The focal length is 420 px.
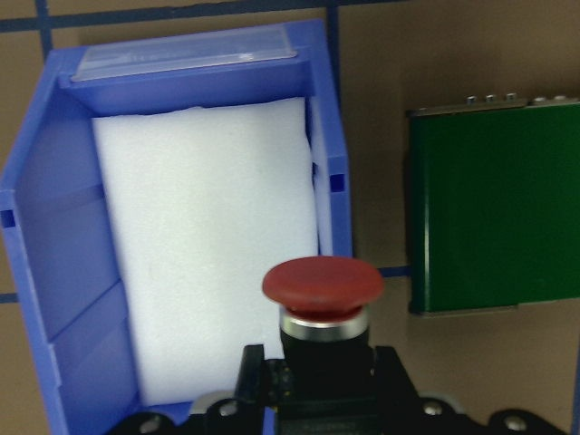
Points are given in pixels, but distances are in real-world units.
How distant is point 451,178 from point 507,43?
0.424ft

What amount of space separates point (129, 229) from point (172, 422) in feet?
0.810

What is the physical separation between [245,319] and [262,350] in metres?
0.200

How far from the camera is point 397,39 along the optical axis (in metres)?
0.336

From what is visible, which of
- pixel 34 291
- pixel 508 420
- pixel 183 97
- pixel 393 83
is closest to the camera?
pixel 508 420

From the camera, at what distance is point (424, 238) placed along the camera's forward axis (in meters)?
0.317

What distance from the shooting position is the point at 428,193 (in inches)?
12.13

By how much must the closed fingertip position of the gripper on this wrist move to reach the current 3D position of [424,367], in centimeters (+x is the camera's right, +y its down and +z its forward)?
(11.4, 8.4, 24.1)

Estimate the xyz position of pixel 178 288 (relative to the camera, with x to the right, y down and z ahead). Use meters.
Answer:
(-0.091, 0.056, 0.337)

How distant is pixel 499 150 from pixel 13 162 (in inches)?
12.46

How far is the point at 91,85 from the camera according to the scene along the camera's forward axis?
0.281 metres

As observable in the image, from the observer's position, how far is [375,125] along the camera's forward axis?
35.1 cm

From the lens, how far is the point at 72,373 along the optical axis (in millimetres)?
267

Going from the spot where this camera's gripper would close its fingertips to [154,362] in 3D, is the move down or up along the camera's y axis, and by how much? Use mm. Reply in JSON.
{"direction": "down", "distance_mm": 63}

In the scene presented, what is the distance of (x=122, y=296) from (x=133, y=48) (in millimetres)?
188

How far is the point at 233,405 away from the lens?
0.113 metres

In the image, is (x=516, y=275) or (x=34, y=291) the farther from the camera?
(x=516, y=275)

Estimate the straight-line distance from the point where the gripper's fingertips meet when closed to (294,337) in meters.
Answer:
0.036

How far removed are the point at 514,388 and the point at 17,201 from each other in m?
0.443

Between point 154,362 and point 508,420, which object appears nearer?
point 508,420

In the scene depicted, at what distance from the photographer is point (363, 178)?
36.0cm

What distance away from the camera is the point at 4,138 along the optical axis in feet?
1.134

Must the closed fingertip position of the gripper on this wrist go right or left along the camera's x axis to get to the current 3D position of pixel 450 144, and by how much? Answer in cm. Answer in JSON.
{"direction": "right", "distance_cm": 10.1}

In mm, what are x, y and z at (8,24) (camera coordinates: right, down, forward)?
(-226, -155, 332)

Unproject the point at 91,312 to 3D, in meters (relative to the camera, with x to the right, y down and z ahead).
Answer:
(-0.140, 0.065, 0.294)

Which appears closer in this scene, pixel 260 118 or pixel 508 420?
pixel 508 420

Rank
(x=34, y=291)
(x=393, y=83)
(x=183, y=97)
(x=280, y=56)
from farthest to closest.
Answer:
(x=393, y=83) > (x=183, y=97) > (x=280, y=56) > (x=34, y=291)
